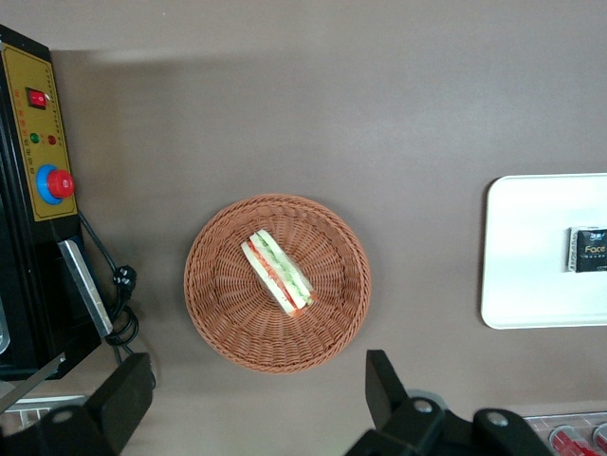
Tell me how far into the scene the surface at column 183, row 380 sits, measured from the camera. Report lengths in centimetres. Round it. Approx. 66 cm
Tell me how far into the scene the surface at column 441, row 319 sits, measured from the camera. Report lengths in centimetres. Round it. Approx. 64 cm
Tell me how far into the scene the sandwich at column 276, row 273 sits, measured from the camera. Report lengths in centimetres. Round it. Approx. 54 cm
Tell me how far into the scene the tray at column 530, row 253 sits, measured from the camera. Report lengths in centimetres. Round it. Approx. 62 cm
Tell me how far into the scene the surface at column 204, row 165 sits, measured from the camera. Report lengths in centimetres. Round it. Approx. 60 cm
Tell me how far into the scene the surface at column 144, row 275 sits, measured from the camera. Report lengths in centimetres. Round it. Approx. 63 cm
How far is the surface at column 158, row 280 from me, looking through this camera? Report lengths in centimetres. Round it. Approx. 63 cm
how far away is the tray at column 530, row 253 from the sandwich at column 276, row 273
Report lengths in centimetres. Round it. Approx. 43 cm
